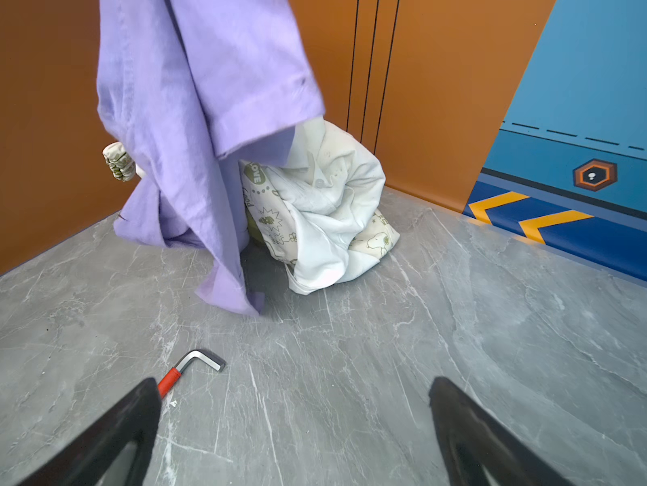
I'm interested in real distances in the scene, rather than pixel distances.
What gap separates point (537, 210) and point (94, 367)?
70.2cm

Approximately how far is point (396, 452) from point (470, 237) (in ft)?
1.136

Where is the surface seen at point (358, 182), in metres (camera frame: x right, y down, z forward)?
(0.046, -0.080, 0.384)

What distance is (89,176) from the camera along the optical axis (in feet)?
1.686

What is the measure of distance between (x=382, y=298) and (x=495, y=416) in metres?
0.165

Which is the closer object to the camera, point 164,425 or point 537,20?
point 164,425

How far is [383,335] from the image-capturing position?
1.204 feet

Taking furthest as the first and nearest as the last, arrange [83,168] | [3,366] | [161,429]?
1. [83,168]
2. [3,366]
3. [161,429]

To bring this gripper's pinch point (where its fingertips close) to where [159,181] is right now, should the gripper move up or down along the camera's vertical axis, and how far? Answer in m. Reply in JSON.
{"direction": "up", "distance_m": 0.091}

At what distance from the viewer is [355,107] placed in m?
0.575

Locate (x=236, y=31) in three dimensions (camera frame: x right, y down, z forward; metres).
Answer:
(-0.055, -0.125, 0.163)

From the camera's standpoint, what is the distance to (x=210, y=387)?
31.0 cm

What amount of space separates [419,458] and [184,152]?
335 millimetres

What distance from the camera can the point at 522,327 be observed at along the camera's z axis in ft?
1.265

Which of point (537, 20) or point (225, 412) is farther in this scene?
point (537, 20)

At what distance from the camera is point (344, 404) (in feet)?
1.013

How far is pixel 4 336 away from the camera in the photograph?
335 millimetres

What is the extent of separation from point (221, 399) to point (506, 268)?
44.3 centimetres

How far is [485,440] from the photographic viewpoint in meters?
0.074

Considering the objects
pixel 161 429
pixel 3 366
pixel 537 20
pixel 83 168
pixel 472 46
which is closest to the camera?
pixel 161 429

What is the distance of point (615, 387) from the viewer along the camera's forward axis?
342 millimetres

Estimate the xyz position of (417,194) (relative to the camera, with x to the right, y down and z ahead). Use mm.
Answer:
(199, -100, 609)

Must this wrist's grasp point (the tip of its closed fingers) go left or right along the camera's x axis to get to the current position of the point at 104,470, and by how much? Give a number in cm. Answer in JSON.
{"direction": "left", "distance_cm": 4.4}

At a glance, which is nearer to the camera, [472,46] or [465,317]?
[465,317]

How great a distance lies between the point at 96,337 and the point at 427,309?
1.489 ft

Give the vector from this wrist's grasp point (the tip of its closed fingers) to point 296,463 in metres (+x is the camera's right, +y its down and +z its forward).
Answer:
(-0.016, 0.153, 0.176)

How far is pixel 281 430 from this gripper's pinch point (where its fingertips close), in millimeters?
239
